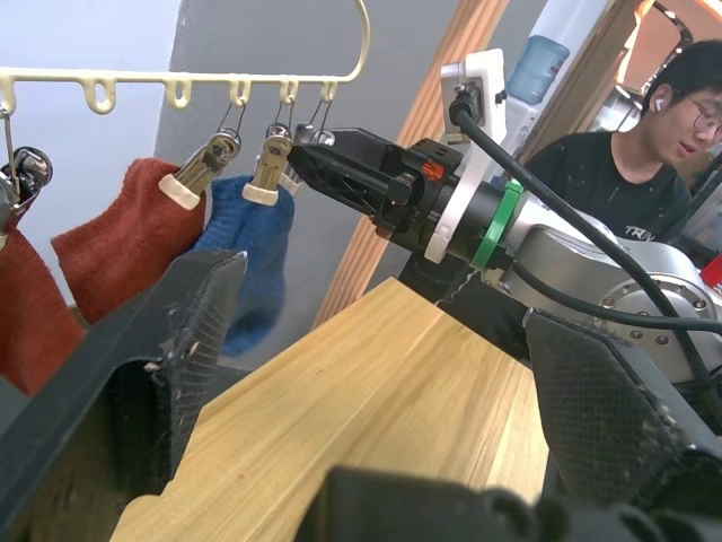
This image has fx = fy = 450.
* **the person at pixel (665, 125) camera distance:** 86.3 cm
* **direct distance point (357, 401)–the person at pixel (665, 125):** 84.6 cm
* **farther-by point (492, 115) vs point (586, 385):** 14.3 cm
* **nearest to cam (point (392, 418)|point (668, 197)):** Point (392, 418)
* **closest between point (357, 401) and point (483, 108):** Point (483, 108)
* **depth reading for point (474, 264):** 25.0 cm
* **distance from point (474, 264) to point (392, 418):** 21.3 cm
